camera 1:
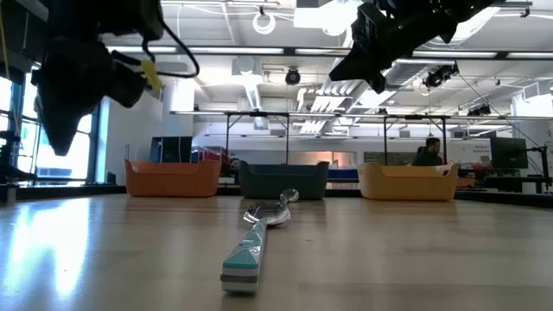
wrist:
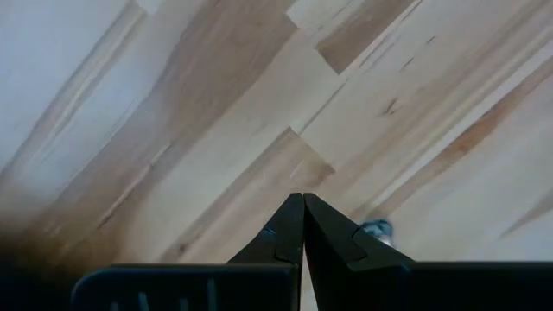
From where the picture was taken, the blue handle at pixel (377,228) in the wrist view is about 20 centimetres away.
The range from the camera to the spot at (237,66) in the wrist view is 15 centimetres.
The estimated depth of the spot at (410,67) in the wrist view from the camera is 16 centimetres.
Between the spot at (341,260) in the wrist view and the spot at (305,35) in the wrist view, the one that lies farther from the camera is the spot at (305,35) in the wrist view.
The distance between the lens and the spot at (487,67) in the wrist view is 17 centimetres.
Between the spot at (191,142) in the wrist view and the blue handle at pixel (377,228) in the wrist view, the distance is 14 centimetres.
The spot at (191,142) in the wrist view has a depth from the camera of 16 centimetres.
